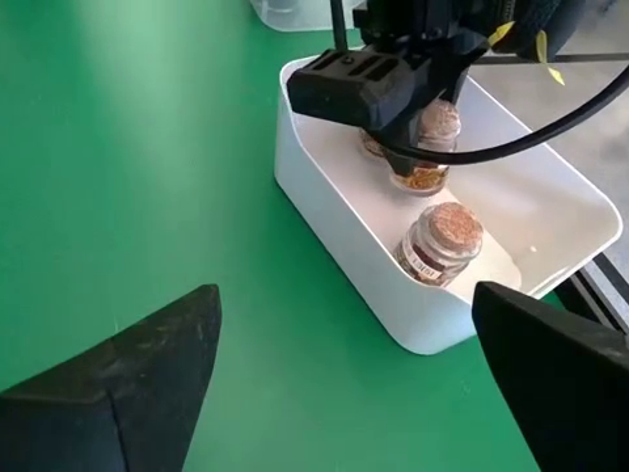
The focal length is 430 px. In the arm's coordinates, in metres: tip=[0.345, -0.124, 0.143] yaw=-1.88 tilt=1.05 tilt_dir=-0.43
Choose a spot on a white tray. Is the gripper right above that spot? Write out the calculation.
White tray: pixel (552, 222)
Going straight down, the gripper lands at: (266, 443)
Offset right in the picture ≈ 0.177 m
Offset up in the picture ≈ 0.131 m
Picture right, in the arm's axes = (cos(yaw), sin(yaw)) = (cos(-1.88), sin(-1.88)) = (-0.304, -0.953)
Picture up, in the arm's axes = (-sin(yaw), cos(yaw)) = (0.953, -0.304)
Move = offset right × picture right + offset up × picture up = 0.177 × (-0.304, -0.953) + 0.131 × (0.953, -0.304) = (0.071, -0.209) m
Goal = tip + move = (0.345, -0.124) + (0.071, -0.209) = (0.416, -0.333) m
Length of the move = √(0.071² + (-0.209)²) = 0.221 m
Lined up (within 0.02 m)? 0.221 ≥ 0.02, so no
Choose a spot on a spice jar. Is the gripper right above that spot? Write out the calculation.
Spice jar: pixel (440, 244)
Going straight down, the gripper lands at: (266, 443)
Offset right in the picture ≈ 0.086 m
Offset up in the picture ≈ 0.095 m
Picture right, in the arm's axes = (cos(yaw), sin(yaw)) = (cos(-1.88), sin(-1.88)) = (-0.304, -0.953)
Picture up, in the arm's axes = (-sin(yaw), cos(yaw)) = (0.953, -0.304)
Move = offset right × picture right + offset up × picture up = 0.086 × (-0.304, -0.953) + 0.095 × (0.953, -0.304) = (0.064, -0.111) m
Goal = tip + move = (0.345, -0.124) + (0.064, -0.111) = (0.409, -0.235) m
Length of the move = √(0.064² + (-0.111)²) = 0.128 m
Lined up (within 0.02 m)? 0.128 ≥ 0.02, so no
